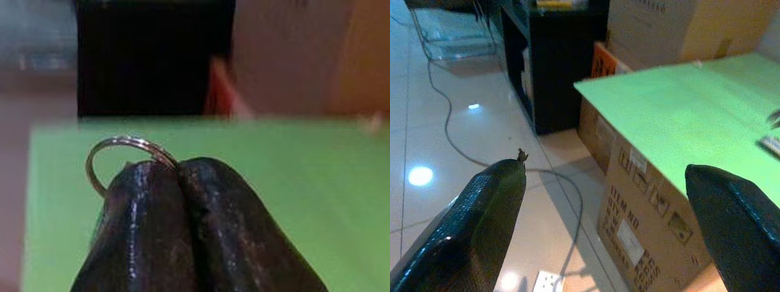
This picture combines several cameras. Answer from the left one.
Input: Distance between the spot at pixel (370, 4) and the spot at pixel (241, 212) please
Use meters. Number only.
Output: 0.478
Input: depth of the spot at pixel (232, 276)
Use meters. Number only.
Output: 0.064
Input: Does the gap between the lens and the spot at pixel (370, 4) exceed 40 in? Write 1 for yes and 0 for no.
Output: 0
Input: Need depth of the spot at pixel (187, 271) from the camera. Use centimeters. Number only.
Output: 6.4
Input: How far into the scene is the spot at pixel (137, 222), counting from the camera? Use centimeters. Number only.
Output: 6.9
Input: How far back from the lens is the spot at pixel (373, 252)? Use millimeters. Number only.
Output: 358
